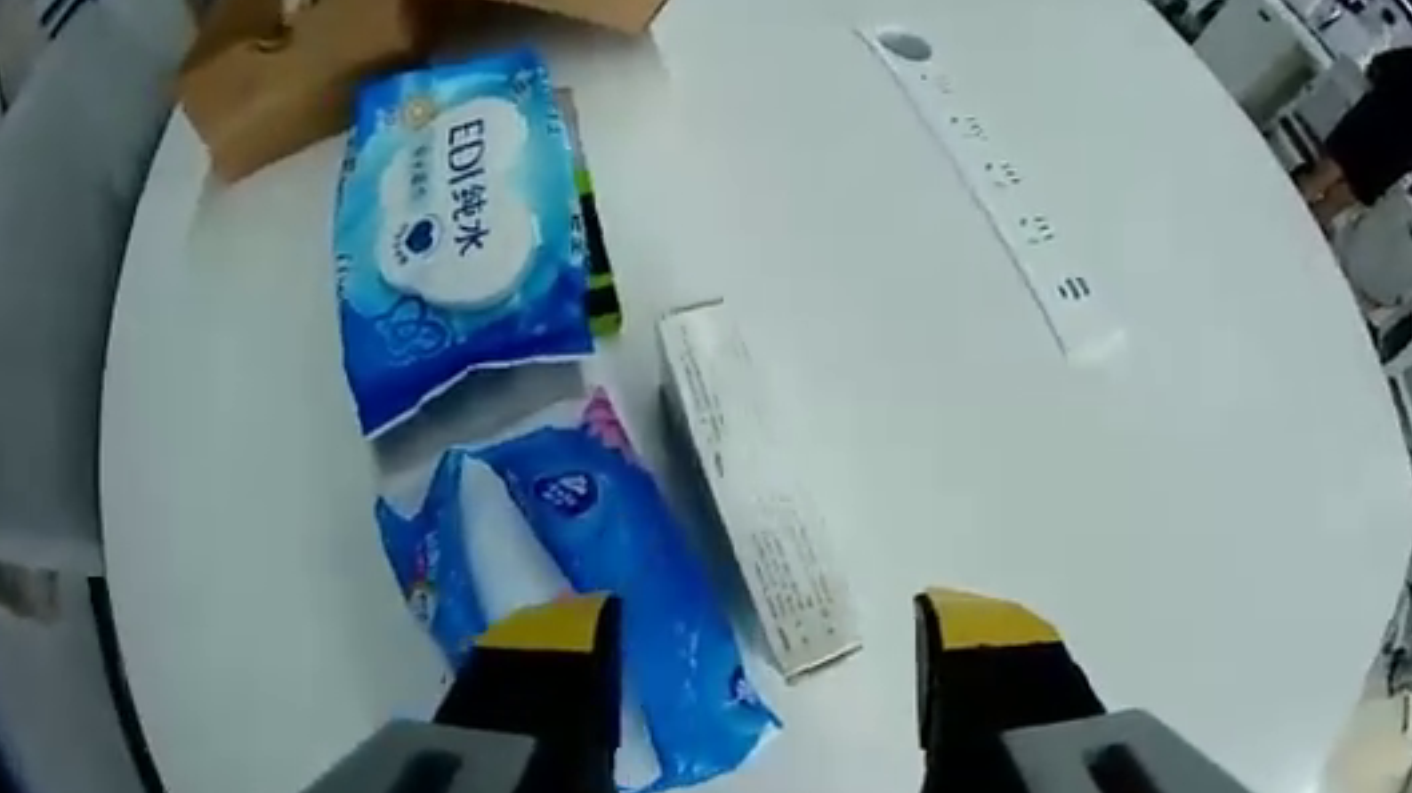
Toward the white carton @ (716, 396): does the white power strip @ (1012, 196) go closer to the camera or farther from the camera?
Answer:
closer
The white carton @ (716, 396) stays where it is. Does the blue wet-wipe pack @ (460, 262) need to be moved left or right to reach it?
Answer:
right
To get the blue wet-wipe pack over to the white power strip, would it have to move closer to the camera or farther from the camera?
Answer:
farther
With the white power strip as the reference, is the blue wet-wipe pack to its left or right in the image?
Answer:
left
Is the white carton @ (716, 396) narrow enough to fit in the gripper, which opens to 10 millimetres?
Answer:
No.
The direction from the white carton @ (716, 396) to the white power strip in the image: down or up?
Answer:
up
